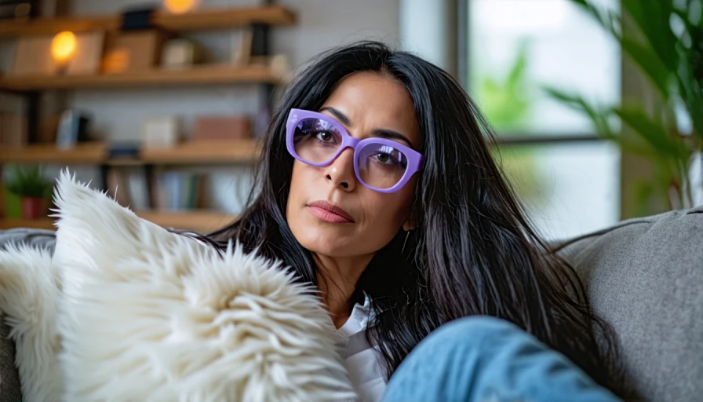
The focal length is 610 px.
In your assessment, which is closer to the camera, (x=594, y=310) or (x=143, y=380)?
(x=143, y=380)

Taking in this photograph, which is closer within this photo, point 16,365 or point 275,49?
point 16,365

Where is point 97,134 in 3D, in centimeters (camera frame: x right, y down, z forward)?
(-160, -42, 386)

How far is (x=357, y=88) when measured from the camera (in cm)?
111

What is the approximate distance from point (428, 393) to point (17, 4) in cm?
418

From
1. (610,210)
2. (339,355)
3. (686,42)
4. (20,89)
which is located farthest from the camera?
(20,89)

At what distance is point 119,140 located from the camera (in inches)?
151

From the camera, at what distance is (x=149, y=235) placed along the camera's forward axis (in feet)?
2.77

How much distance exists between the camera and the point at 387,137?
107 cm

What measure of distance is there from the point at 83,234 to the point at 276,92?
110 inches

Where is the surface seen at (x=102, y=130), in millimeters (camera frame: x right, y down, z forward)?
(-1572, -443, 3865)

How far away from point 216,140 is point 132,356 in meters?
2.91

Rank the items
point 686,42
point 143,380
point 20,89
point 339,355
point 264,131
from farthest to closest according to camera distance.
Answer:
point 20,89 > point 686,42 > point 264,131 > point 339,355 > point 143,380

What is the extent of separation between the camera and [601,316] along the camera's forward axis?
97cm

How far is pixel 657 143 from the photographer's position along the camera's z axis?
1.84m

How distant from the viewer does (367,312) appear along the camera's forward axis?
44.3 inches

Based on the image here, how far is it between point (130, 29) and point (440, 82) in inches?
119

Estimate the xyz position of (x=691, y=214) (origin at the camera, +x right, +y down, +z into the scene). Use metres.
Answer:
(0.51, 0.02, 0.93)

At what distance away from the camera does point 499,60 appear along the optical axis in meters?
3.46

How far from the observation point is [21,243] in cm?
113

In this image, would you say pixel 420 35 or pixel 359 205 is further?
pixel 420 35

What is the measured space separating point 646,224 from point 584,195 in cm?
237

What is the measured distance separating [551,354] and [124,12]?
3591mm
